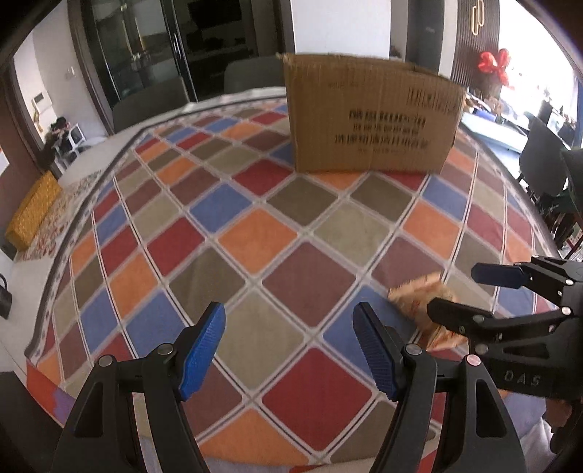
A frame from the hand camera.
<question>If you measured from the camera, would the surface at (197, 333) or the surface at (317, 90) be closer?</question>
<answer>The surface at (197, 333)</answer>
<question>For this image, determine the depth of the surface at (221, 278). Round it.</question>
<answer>0.21 m</answer>
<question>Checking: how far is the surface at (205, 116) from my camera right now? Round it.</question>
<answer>0.47 m</answer>
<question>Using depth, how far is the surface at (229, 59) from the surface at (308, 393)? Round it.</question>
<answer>3.43 m</answer>
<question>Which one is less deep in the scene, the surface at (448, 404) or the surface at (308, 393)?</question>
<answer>The surface at (448, 404)</answer>
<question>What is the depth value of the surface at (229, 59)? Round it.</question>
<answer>2.16 m</answer>
